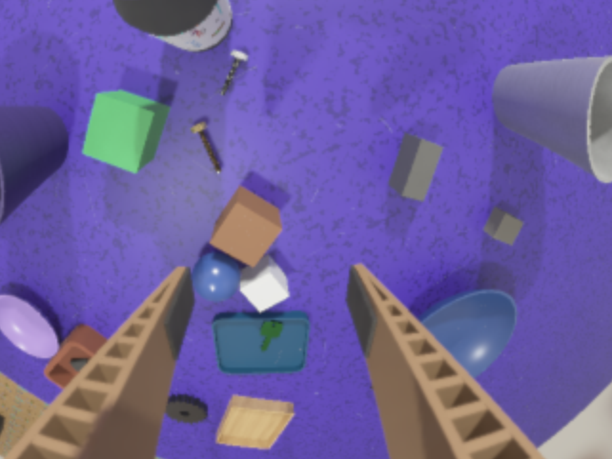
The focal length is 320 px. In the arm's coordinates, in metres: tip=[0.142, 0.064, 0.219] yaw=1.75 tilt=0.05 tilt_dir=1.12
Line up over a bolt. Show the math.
Bolt: at (206, 145)
Where the gripper would land: (261, 176)
Offset right in the image ≈ -0.039 m
Offset up in the image ≈ 0.026 m
Image right, in the arm's axes = (cos(yaw), sin(yaw)) = (cos(1.75), sin(1.75)) = (-0.178, 0.984)
Image up, in the arm's axes = (-sin(yaw), cos(yaw)) = (-0.984, -0.178)
Move = offset right * image right + offset up * image up = -0.039 * (-0.178, 0.984) + 0.026 * (-0.984, -0.178) = (-0.019, -0.043) m
Goal = tip + move = (0.142, 0.064) + (-0.019, -0.043) = (0.123, 0.021) m
Length of the move = sqrt((-0.019)^2 + (-0.043)^2) = 0.047 m
Lined up before moving (within 0.02 m)? 0.047 >= 0.02, so no
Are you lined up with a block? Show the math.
Block: at (246, 227)
Where the gripper would land: (261, 176)
Offset right in the image ≈ -0.012 m
Offset up in the image ≈ -0.025 m
Image right, in the arm's axes = (cos(yaw), sin(yaw)) = (cos(1.75), sin(1.75)) = (-0.178, 0.984)
Image up, in the arm's axes = (-sin(yaw), cos(yaw)) = (-0.984, -0.178)
Move = offset right * image right + offset up * image up = -0.012 * (-0.178, 0.984) + (-0.025) * (-0.984, -0.178) = (0.027, -0.007) m
Goal = tip + move = (0.142, 0.064) + (0.027, -0.007) = (0.169, 0.057) m
Length of the move = sqrt(0.027^2 + (-0.007)^2) = 0.028 m
Lined up (within 0.02 m)? 0.028 >= 0.02, so no
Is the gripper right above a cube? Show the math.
Cube: at (124, 130)
Where the gripper would land: (261, 176)
Offset right in the image ≈ -0.086 m
Offset up in the image ≈ 0.046 m
Image right, in the arm's axes = (cos(yaw), sin(yaw)) = (cos(1.75), sin(1.75)) = (-0.178, 0.984)
Image up, in the arm's axes = (-sin(yaw), cos(yaw)) = (-0.984, -0.178)
Move = offset right * image right + offset up * image up = -0.086 * (-0.178, 0.984) + 0.046 * (-0.984, -0.178) = (-0.030, -0.093) m
Goal = tip + move = (0.142, 0.064) + (-0.030, -0.093) = (0.112, -0.029) m
Length of the move = sqrt((-0.030)^2 + (-0.093)^2) = 0.098 m
Lined up (within 0.02 m)? 0.098 >= 0.02, so no
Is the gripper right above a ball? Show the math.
Ball: at (216, 277)
Where the gripper would land: (261, 176)
Offset right in the image ≈ -0.036 m
Offset up in the image ≈ -0.066 m
Image right, in the arm's axes = (cos(yaw), sin(yaw)) = (cos(1.75), sin(1.75)) = (-0.178, 0.984)
Image up, in the arm's axes = (-sin(yaw), cos(yaw)) = (-0.984, -0.178)
Move = offset right * image right + offset up * image up = -0.036 * (-0.178, 0.984) + (-0.066) * (-0.984, -0.178) = (0.071, -0.024) m
Goal = tip + move = (0.142, 0.064) + (0.071, -0.024) = (0.213, 0.040) m
Length of the move = sqrt(0.071^2 + (-0.024)^2) = 0.075 m
Lined up (within 0.02 m)? 0.075 >= 0.02, so no
